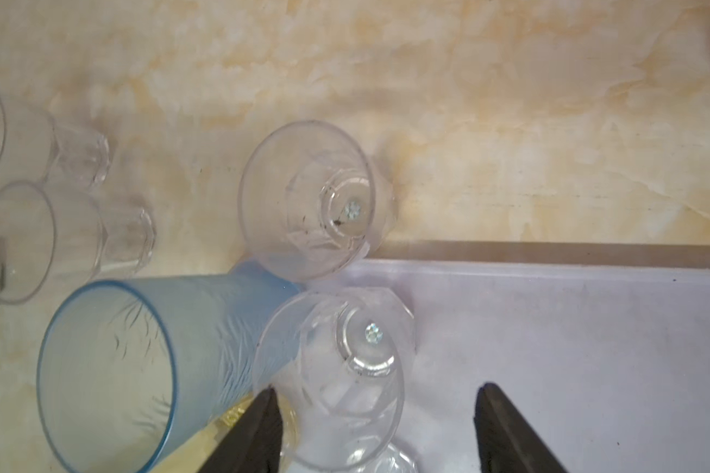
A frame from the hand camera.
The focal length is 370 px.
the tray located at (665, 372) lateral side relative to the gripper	right
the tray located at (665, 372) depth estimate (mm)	218
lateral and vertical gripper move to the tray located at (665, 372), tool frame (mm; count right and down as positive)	[174, 98]
